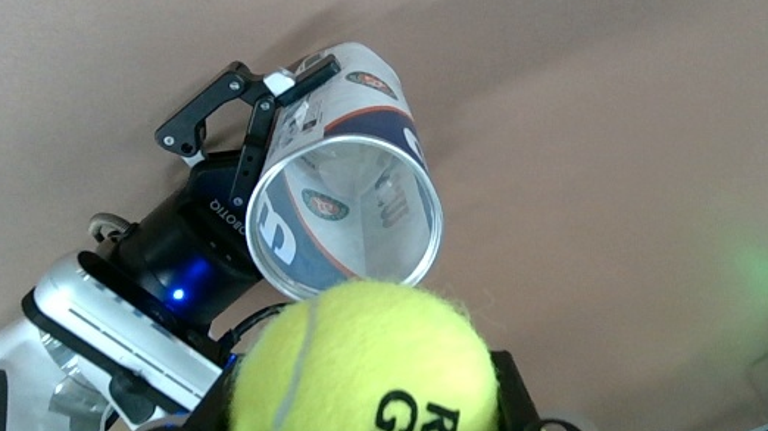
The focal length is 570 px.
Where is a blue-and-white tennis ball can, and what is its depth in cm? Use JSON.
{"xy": [345, 208], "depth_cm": 32.2}
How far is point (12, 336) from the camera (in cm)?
32.0
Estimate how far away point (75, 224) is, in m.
0.429
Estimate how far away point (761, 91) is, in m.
0.462
